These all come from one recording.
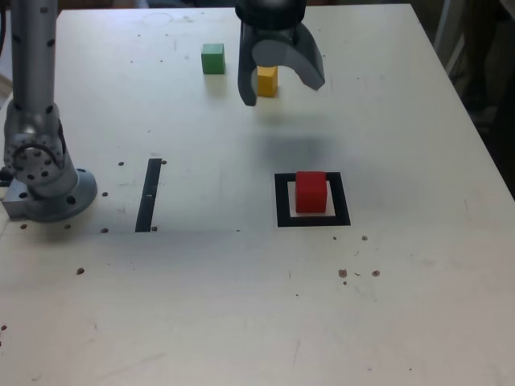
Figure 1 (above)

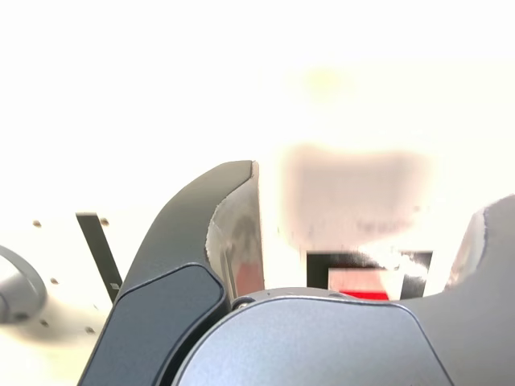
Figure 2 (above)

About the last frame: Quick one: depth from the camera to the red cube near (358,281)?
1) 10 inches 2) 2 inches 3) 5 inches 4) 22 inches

1

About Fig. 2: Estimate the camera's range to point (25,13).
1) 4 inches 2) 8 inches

2

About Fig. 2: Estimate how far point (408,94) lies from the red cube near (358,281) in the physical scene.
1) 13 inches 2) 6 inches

2

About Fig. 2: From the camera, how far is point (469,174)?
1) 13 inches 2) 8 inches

2

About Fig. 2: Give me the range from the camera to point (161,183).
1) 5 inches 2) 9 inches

2

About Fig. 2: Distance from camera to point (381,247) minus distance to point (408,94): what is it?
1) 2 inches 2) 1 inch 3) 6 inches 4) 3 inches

1

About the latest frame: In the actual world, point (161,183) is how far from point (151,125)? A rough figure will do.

2 inches

